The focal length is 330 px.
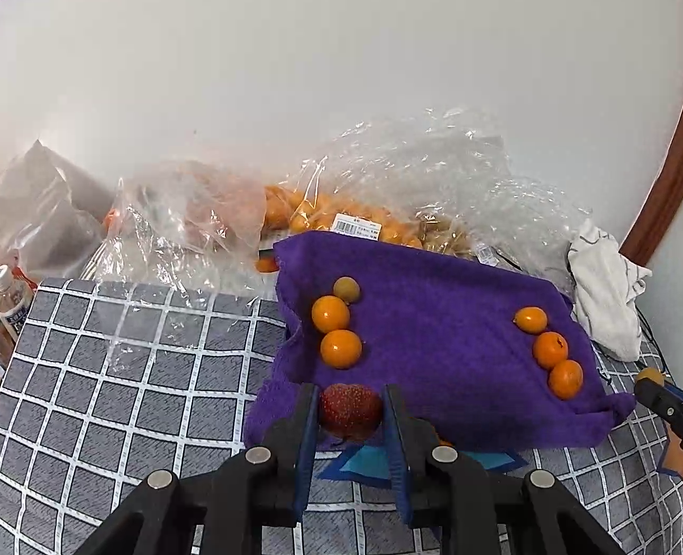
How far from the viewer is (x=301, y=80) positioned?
0.37 m

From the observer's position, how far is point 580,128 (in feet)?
1.30

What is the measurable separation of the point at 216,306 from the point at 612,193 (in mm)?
706

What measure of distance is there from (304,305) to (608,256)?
44.8 cm

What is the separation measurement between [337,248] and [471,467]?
0.29 m

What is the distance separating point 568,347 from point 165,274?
17.62 inches

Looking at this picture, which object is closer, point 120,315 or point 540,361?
point 120,315

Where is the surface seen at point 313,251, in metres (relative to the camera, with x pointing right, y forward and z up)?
(-0.028, 0.334, 0.027)

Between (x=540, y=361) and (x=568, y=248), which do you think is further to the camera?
(x=568, y=248)

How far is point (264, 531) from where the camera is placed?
15.3 cm

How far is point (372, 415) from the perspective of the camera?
10.6 cm

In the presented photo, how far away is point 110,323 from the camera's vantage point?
24.3 cm

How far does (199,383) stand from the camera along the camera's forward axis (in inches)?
8.96

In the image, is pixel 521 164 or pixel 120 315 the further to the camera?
pixel 521 164

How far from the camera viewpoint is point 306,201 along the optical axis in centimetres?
39.2

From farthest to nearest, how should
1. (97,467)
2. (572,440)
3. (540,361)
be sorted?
(540,361) > (572,440) > (97,467)

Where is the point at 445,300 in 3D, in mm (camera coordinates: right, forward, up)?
(117, 353, -24)

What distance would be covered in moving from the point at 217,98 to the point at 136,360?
13.64 inches

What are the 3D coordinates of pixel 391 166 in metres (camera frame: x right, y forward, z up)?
(0.064, 0.408, 0.146)

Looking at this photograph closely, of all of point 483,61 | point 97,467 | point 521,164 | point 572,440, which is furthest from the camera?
point 521,164

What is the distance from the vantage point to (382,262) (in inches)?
13.96

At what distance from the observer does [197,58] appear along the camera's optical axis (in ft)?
1.10

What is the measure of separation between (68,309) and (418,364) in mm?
346
